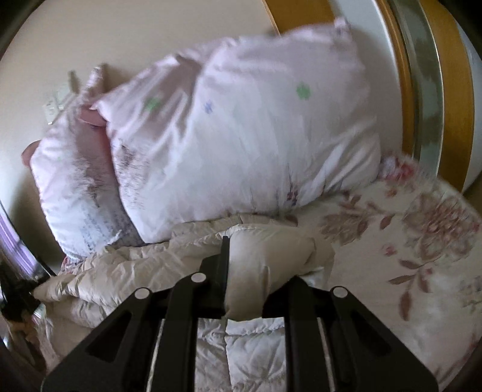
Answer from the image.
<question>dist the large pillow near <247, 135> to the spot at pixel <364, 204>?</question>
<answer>approximately 22.2 cm</answer>
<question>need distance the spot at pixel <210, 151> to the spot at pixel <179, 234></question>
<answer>approximately 14.1 cm</answer>
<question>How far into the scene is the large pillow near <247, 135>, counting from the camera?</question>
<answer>approximately 22.7 cm</answer>
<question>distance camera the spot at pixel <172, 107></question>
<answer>approximately 25.4 cm</answer>
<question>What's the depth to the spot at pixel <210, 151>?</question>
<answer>approximately 24.5 cm</answer>
